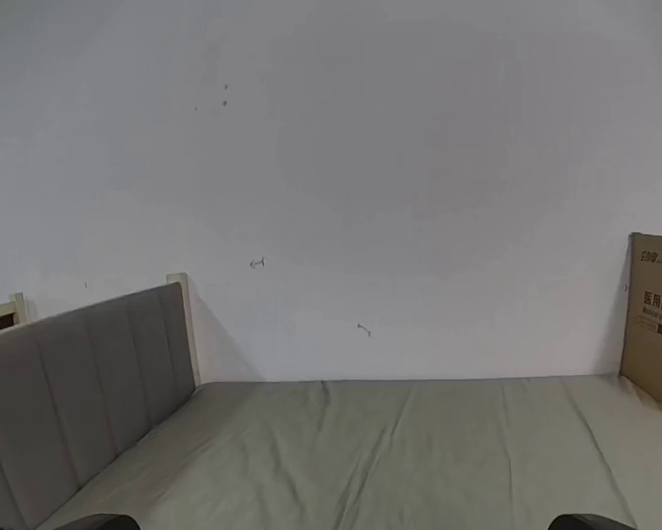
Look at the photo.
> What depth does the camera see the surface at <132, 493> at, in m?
0.586 metres
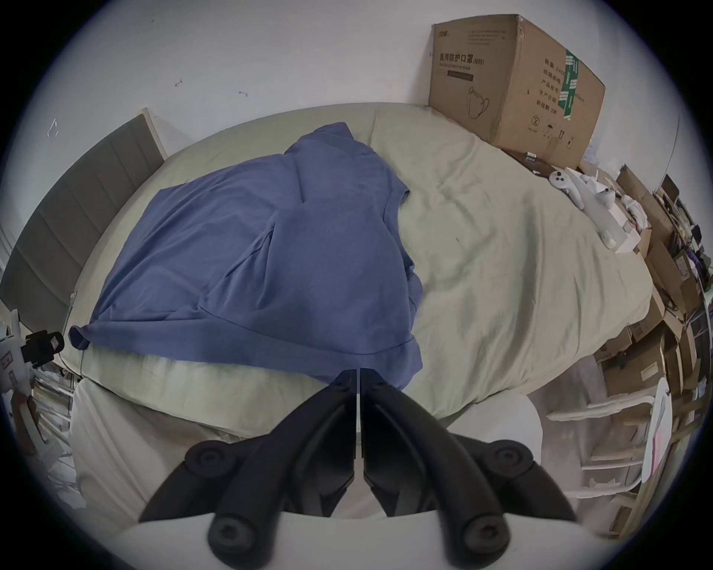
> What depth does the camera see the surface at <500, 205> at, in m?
0.288 metres
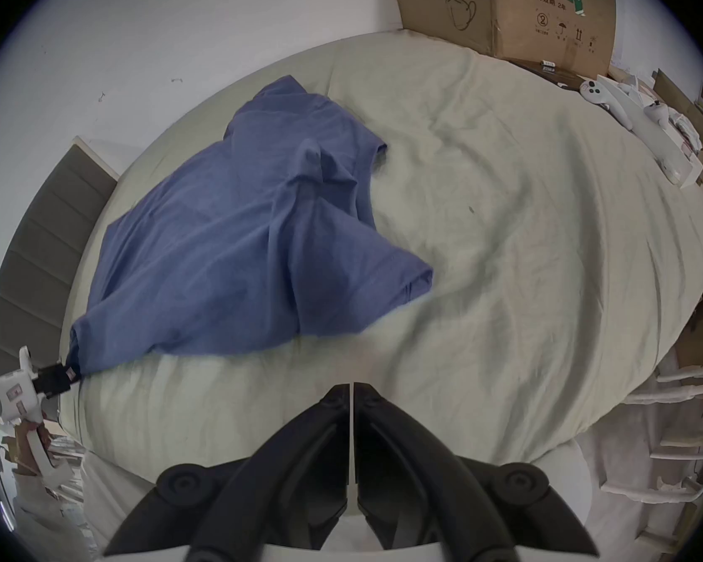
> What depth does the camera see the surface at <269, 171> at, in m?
0.229 metres
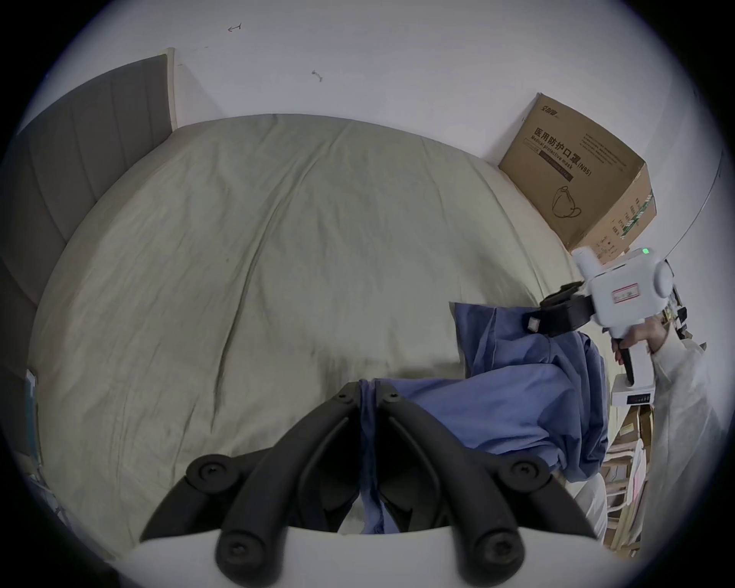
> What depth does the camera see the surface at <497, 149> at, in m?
0.786 metres
